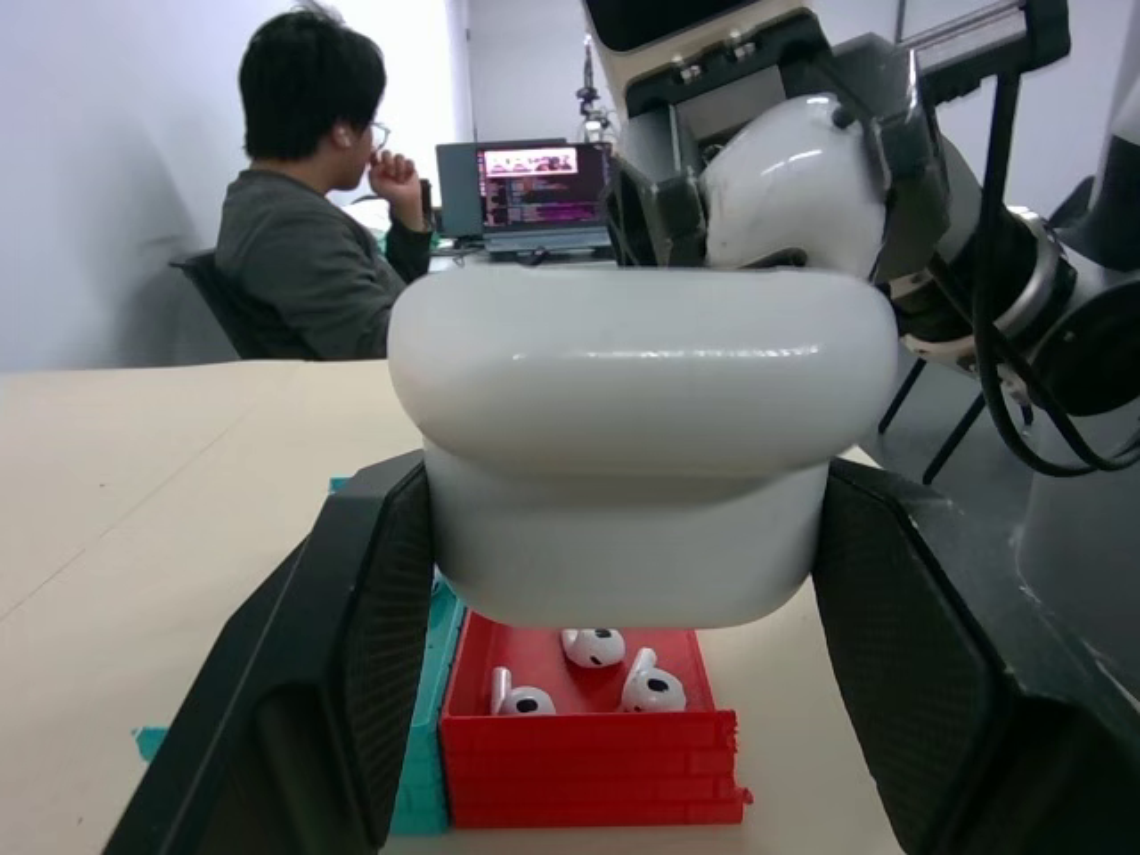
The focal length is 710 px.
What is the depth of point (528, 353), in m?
0.07
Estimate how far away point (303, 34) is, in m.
0.94
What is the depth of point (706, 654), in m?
0.26
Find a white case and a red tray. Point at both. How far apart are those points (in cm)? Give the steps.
White case: pixel (642, 435), depth ≈ 7.3 cm
Red tray: pixel (588, 757), depth ≈ 17.9 cm
Gap across the image ≈ 8.3 cm
Depth gap = 17.9 - 7.3 = 10.6 cm
Distance = √(gap across the image² + depth gap²) = √(8.3² + 10.6²) = 13.5 cm
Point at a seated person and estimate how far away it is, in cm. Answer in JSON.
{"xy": [314, 214], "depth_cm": 96.7}
